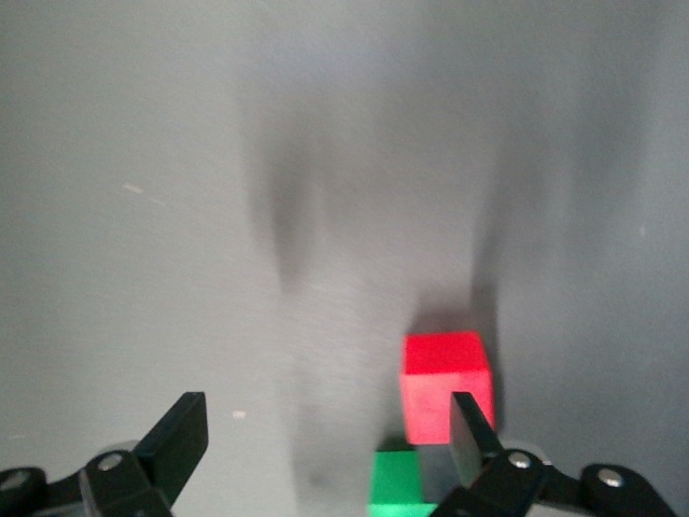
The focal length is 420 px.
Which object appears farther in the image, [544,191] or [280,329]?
[280,329]

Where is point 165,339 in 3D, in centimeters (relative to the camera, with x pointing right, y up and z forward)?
(-9.3, -4.1, 21.3)

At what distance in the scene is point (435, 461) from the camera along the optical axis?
0.203 meters

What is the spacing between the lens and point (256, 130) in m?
0.180

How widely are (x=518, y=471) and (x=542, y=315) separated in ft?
0.338

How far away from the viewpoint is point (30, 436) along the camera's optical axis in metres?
0.241

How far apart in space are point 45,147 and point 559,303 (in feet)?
0.806

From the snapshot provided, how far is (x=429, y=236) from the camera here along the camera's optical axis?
0.183 meters

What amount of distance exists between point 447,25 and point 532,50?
0.112ft

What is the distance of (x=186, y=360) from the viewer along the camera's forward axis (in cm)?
21.4

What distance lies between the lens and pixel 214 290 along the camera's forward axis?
0.663 feet

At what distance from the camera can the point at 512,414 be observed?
0.202 meters

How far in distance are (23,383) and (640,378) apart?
0.319 metres

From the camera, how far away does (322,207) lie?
18.5cm

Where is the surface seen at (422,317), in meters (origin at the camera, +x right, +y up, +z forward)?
(0.035, -0.026, 0.194)

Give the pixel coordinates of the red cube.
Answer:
[448,386]

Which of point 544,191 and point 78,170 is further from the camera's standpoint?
point 78,170

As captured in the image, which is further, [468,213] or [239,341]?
[239,341]
